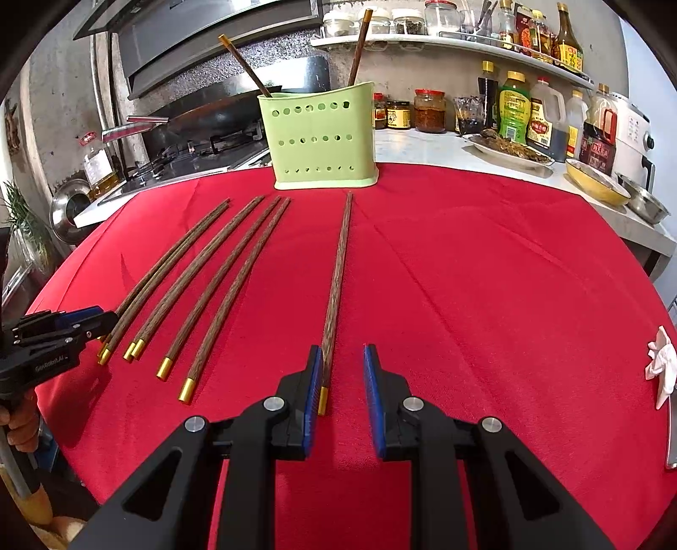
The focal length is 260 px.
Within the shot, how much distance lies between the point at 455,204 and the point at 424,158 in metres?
0.208

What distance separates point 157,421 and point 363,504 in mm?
127

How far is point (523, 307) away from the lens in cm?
15.4

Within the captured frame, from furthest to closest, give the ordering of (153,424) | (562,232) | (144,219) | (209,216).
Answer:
(144,219)
(209,216)
(562,232)
(153,424)

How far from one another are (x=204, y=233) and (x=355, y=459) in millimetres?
277

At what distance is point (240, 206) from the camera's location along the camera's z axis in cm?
30.8

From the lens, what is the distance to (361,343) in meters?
0.150

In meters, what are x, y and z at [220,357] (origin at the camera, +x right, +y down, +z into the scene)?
(-0.077, 0.043, 0.149)

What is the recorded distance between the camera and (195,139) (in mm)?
537

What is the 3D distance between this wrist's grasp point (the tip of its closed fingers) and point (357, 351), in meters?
0.019

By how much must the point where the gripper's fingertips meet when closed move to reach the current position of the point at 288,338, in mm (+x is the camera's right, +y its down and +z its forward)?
(-34, -6, 28)

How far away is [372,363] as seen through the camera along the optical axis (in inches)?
4.15

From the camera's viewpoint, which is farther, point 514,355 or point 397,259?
point 397,259

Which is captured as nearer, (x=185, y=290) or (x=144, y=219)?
(x=185, y=290)

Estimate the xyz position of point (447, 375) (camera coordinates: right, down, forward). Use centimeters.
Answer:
(5.8, 4.7, 12.9)

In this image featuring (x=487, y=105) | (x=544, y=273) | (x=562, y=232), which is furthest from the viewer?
(x=487, y=105)

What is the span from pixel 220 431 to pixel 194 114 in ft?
2.126

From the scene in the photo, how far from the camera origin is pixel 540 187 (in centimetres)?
30.9

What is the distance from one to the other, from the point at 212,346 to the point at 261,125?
66.4cm

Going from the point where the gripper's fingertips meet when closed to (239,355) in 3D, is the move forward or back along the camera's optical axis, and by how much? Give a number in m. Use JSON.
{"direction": "forward", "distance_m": 0.021}

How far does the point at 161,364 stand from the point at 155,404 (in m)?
0.028

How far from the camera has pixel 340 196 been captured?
0.966 feet

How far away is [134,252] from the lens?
26.6cm

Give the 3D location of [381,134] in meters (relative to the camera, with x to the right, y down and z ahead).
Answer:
(0.104, -0.401, 0.587)

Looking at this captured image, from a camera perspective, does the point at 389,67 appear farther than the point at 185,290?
Yes

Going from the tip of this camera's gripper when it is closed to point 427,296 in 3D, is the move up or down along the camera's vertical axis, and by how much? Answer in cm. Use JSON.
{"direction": "up", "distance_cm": 3.1}

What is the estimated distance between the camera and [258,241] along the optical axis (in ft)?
0.761
